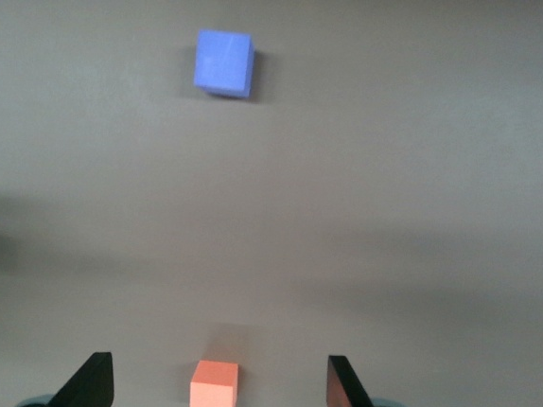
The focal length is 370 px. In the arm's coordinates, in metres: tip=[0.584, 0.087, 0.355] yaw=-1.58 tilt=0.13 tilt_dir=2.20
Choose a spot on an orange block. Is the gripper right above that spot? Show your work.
Orange block: pixel (214, 390)
Going straight down, the gripper lands at: (262, 223)
Gap right in the image: about -0.067 m
Gap up in the image: about -0.230 m
Image right, in the arm's axes = (cos(yaw), sin(yaw)) = (cos(-1.58), sin(-1.58)) = (-0.009, -1.000)
Image up, in the arm's axes = (-sin(yaw), cos(yaw)) = (1.000, -0.009)
Move = gap right * image right + gap up * image up = -0.067 * (-0.009, -1.000) + (-0.230) * (1.000, -0.009) = (-0.229, 0.069) m
Target = tip + move = (0.584, 0.087) + (-0.229, 0.069) = (0.355, 0.156) m
Distance to move = sqrt((-0.229)^2 + 0.069^2) = 0.239 m
Lined up (within 0.02 m)? 0.239 >= 0.02, so no
